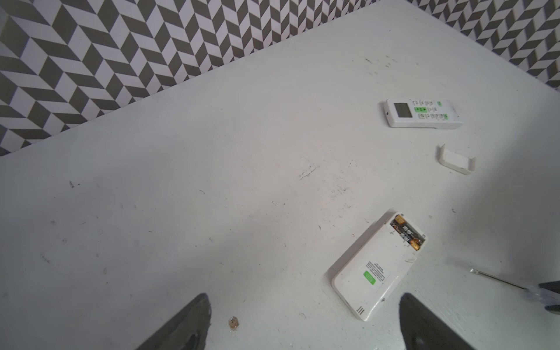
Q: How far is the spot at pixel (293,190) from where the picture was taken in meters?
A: ~0.292 m
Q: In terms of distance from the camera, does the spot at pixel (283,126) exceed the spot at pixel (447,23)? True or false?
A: false
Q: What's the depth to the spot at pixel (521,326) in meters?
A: ~0.234 m
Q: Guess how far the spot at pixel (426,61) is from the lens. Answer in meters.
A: ~0.463 m
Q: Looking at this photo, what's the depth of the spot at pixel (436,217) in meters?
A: ~0.289 m
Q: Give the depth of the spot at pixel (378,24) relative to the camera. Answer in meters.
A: ~0.526 m
